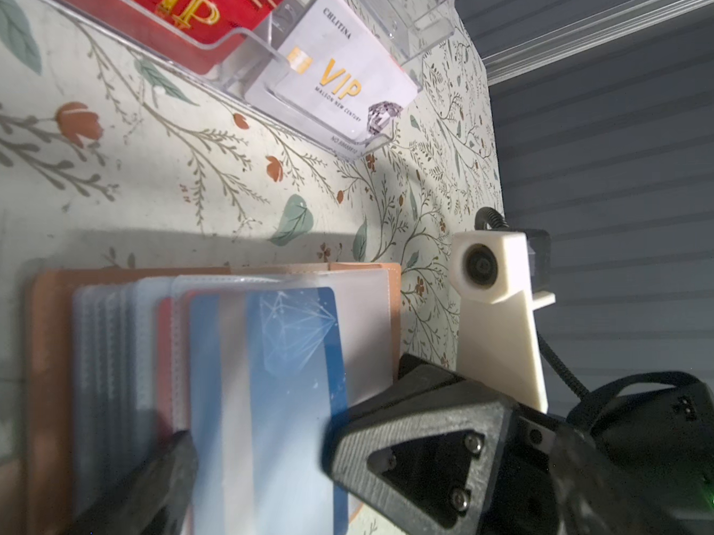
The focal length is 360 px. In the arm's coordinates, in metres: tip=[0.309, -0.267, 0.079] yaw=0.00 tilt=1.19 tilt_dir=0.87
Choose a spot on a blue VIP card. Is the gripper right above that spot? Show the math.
Blue VIP card: at (265, 345)
Going straight down, the gripper lands at: (269, 440)
Offset right in the picture ≈ -0.006 m
Offset up in the picture ≈ 0.026 m
Picture right, in the arm's axes = (cos(yaw), sin(yaw)) = (cos(0.00), sin(0.00)) = (1.000, 0.000)
Picture up, in the arm's axes = (-sin(yaw), cos(yaw)) = (0.000, 1.000)
Move = offset right × picture right + offset up × picture up = -0.006 × (1.000, 0.000) + 0.026 × (0.000, 1.000) = (-0.006, 0.026) m
Goal = tip + move = (0.309, -0.267) + (-0.006, 0.026) = (0.303, -0.241) m
Distance to move = √((-0.006)² + 0.026²) = 0.027 m
Lined up (within 0.02 m)? 0.027 ≥ 0.02, so no
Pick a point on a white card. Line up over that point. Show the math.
White card: at (344, 81)
Going straight down, the gripper lands at: (269, 440)
Offset right in the picture ≈ 0.026 m
Offset up in the picture ≈ 0.145 m
Picture right, in the arm's axes = (cos(yaw), sin(yaw)) = (cos(0.00), sin(0.00)) = (1.000, 0.000)
Picture up, in the arm's axes = (-sin(yaw), cos(yaw)) = (0.000, 1.000)
Move = offset right × picture right + offset up × picture up = 0.026 × (1.000, 0.000) + 0.145 × (0.000, 1.000) = (0.026, 0.145) m
Goal = tip + move = (0.309, -0.267) + (0.026, 0.145) = (0.335, -0.122) m
Distance to move = √(0.026² + 0.145²) = 0.147 m
Lined up to begin with (within 0.02 m)? 0.147 ≥ 0.02, so no
